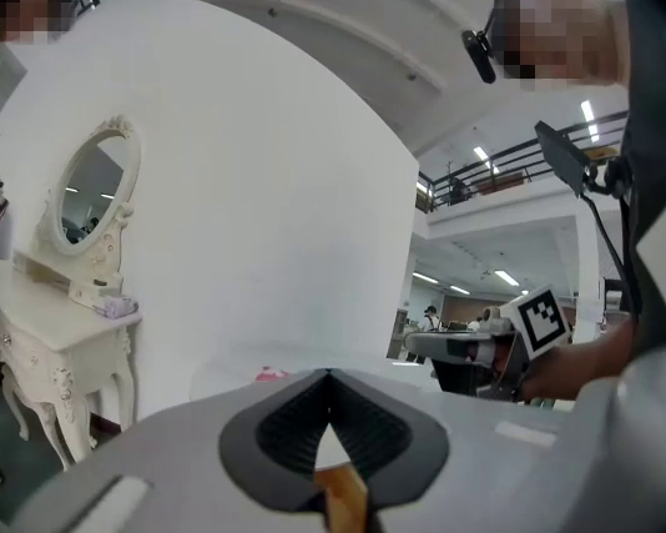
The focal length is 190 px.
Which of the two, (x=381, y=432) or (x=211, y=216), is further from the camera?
(x=211, y=216)

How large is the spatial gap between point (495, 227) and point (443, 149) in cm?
353.0

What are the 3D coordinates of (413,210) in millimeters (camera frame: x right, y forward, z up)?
(493, 1099, 350)

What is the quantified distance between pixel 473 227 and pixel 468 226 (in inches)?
3.62

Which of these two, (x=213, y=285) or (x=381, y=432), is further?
(x=213, y=285)

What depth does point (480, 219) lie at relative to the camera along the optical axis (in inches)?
90.27

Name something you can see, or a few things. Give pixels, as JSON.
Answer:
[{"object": "oval mirror", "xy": [94, 194]}]

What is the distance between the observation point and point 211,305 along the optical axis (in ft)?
2.21

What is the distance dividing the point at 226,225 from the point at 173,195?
0.27m

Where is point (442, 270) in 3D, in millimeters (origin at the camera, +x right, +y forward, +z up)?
(3125, 4997, -72)

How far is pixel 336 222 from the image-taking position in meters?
0.90

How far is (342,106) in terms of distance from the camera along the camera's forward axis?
948mm

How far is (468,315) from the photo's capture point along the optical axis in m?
5.28

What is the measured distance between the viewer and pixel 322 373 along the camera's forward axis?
0.331 ft

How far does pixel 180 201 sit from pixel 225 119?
1.490 ft

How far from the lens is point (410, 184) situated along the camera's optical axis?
1.11 m

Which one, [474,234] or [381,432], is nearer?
[381,432]

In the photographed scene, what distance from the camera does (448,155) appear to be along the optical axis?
4384 millimetres
